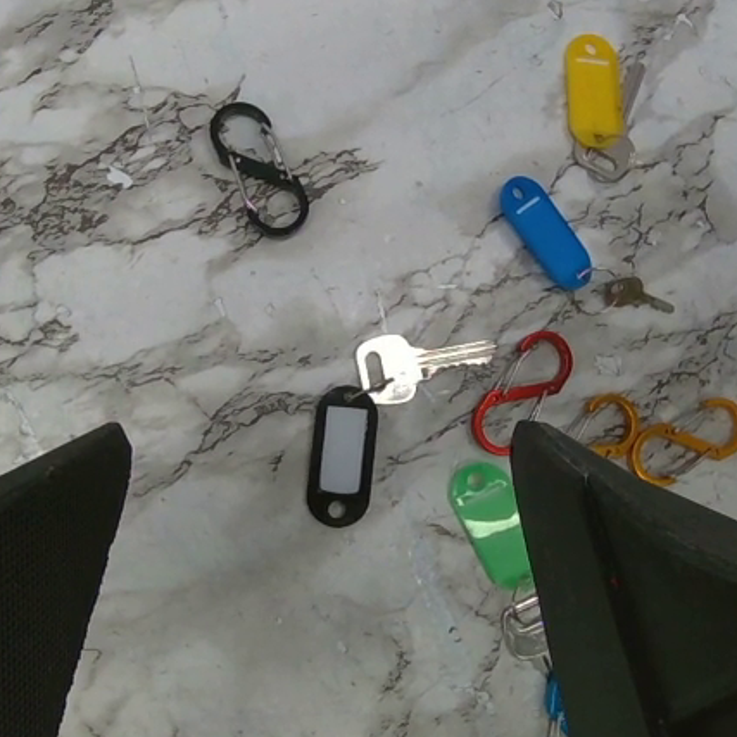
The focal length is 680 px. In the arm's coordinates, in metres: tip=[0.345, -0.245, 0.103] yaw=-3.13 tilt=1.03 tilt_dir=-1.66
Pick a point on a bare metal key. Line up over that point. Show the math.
Bare metal key: at (406, 366)
Spot straight below the gripper: (287, 444)
Gap right in the picture ~ 0.042 m
Gap up in the picture ~ 0.027 m
Picture right, in the arm's axes = (cos(yaw), sin(yaw)) = (cos(-3.13), sin(-3.13)) = (-1.000, -0.012)
Picture up, in the arm's axes = (-sin(yaw), cos(yaw)) = (0.012, -1.000)
Move = gap right * picture right + gap up * picture up = 0.042 * (-1.000, -0.012) + 0.027 * (0.012, -1.000) = (-0.042, -0.028) m
Goal = tip + move = (0.345, -0.245) + (-0.042, -0.028) = (0.303, -0.273) m
Distance to move = sqrt((-0.042)**2 + (-0.028)**2) = 0.050 m
Lined up before the move (within 0.02 m)? 0.050 >= 0.02, so no
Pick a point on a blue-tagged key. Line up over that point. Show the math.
Blue-tagged key: at (529, 207)
Spot straight below the gripper: (287, 444)
Gap right in the picture ~ 0.089 m
Gap up in the picture ~ 0.087 m
Picture right, in the arm's axes = (cos(yaw), sin(yaw)) = (cos(-3.13), sin(-3.13)) = (-1.000, -0.012)
Picture up, in the arm's axes = (-sin(yaw), cos(yaw)) = (0.012, -1.000)
Move = gap right * picture right + gap up * picture up = 0.089 * (-1.000, -0.012) + 0.087 * (0.012, -1.000) = (-0.088, -0.088) m
Goal = tip + move = (0.345, -0.245) + (-0.088, -0.088) = (0.257, -0.333) m
Distance to move = sqrt((-0.088)**2 + (-0.088)**2) = 0.124 m
Lined up before the move (within 0.02 m)? 0.124 >= 0.02, so no
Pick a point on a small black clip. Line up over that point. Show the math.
Small black clip: at (275, 173)
Spot straight below the gripper: (287, 444)
Gap right in the picture ~ -0.006 m
Gap up in the picture ~ 0.093 m
Picture right, in the arm's axes = (cos(yaw), sin(yaw)) = (cos(-3.13), sin(-3.13)) = (-1.000, -0.012)
Picture up, in the arm's axes = (-sin(yaw), cos(yaw)) = (0.012, -1.000)
Move = gap right * picture right + gap up * picture up = -0.006 * (-1.000, -0.012) + 0.093 * (0.012, -1.000) = (0.007, -0.093) m
Goal = tip + move = (0.345, -0.245) + (0.007, -0.093) = (0.352, -0.338) m
Distance to move = sqrt(0.007**2 + (-0.093)**2) = 0.093 m
Lined up before the move (within 0.02 m)? 0.093 >= 0.02, so no
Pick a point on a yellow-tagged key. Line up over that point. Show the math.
Yellow-tagged key: at (594, 85)
Spot straight below the gripper: (287, 444)
Gap right in the picture ~ 0.120 m
Gap up in the picture ~ 0.140 m
Picture right, in the arm's axes = (cos(yaw), sin(yaw)) = (cos(-3.13), sin(-3.13)) = (-1.000, -0.012)
Picture up, in the arm's axes = (-sin(yaw), cos(yaw)) = (0.012, -1.000)
Move = gap right * picture right + gap up * picture up = 0.120 * (-1.000, -0.012) + 0.140 * (0.012, -1.000) = (-0.118, -0.141) m
Goal = tip + move = (0.345, -0.245) + (-0.118, -0.141) = (0.227, -0.386) m
Distance to move = sqrt((-0.118)**2 + (-0.141)**2) = 0.184 m
Lined up before the move (within 0.02 m)? 0.184 >= 0.02, so no
